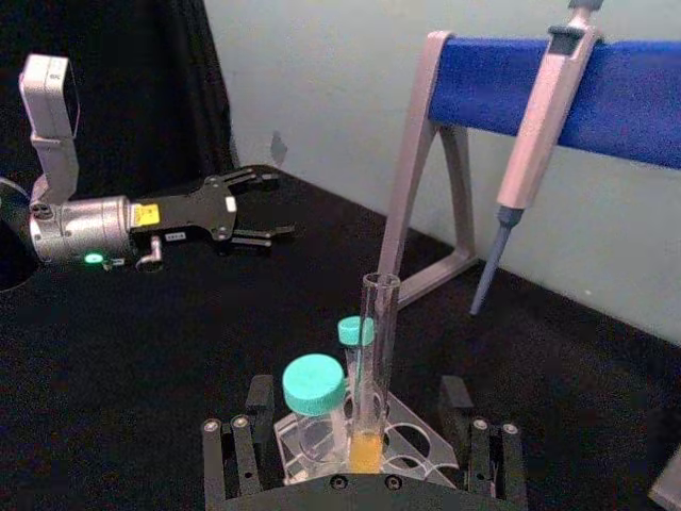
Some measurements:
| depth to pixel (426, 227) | 61.4 cm. |
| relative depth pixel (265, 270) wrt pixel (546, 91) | 28.2 cm. |
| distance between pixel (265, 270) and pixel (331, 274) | 8.7 cm. |
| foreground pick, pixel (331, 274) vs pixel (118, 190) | Pixel (331, 274). |
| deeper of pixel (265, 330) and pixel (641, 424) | Pixel (265, 330). |
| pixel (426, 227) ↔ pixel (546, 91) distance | 35.4 cm. |
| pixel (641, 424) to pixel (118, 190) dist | 98.1 cm. |
